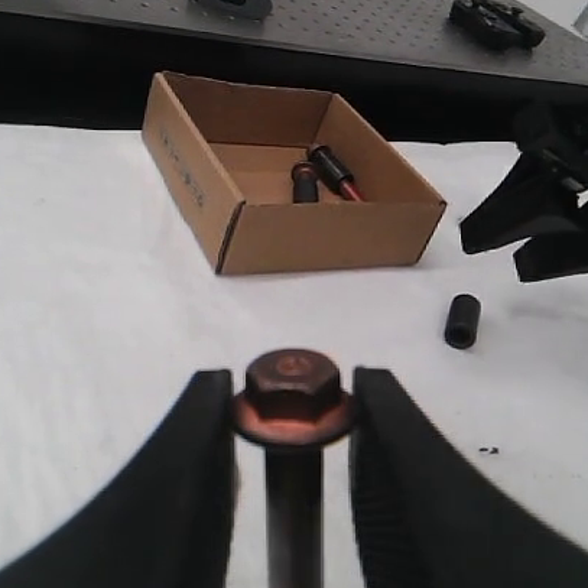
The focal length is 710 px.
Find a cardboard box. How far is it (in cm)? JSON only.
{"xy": [226, 142], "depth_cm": 53.2}
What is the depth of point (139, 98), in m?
0.55
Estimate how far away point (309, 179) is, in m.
0.49
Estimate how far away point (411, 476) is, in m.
0.08
